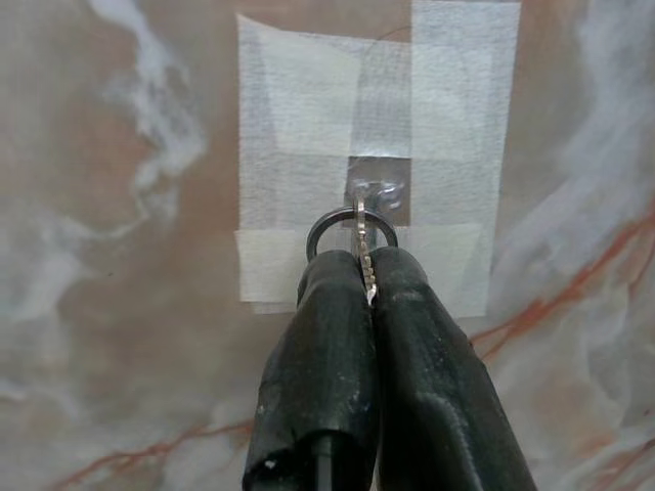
Estimate depth: point [611, 219]. Round it. Write numbers in words.
sixteen centimetres

With point [102, 169] as zero, what's the depth of point [29, 387]? Round it. Write numbers in words.
three centimetres

What's the depth of point [640, 450] in this frame? Round it. Write numbers in words.
twenty-four centimetres

Which object, point [311, 257] or point [645, 261], has more distance to the camera?
point [645, 261]

